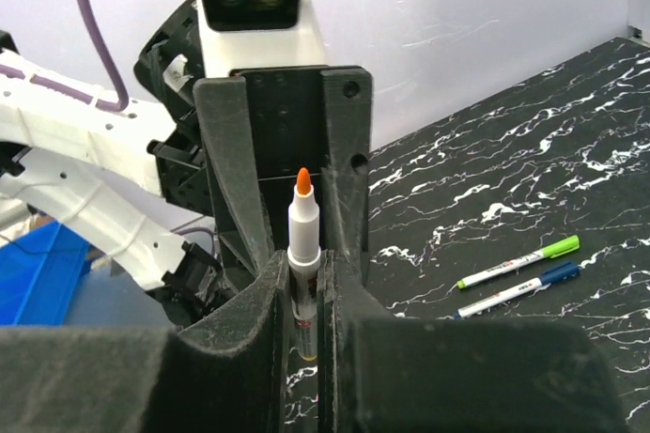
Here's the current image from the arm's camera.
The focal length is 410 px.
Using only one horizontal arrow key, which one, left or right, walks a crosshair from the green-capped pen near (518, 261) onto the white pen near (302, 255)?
Left.
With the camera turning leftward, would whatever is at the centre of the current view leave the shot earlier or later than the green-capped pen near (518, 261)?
Later.
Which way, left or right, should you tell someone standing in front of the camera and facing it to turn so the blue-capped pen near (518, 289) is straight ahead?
Left.
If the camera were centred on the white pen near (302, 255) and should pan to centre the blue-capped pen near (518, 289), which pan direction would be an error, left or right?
Left.
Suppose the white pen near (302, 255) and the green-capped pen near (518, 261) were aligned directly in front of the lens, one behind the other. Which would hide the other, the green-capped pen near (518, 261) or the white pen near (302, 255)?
The white pen.
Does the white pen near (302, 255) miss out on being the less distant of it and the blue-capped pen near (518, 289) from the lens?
No.
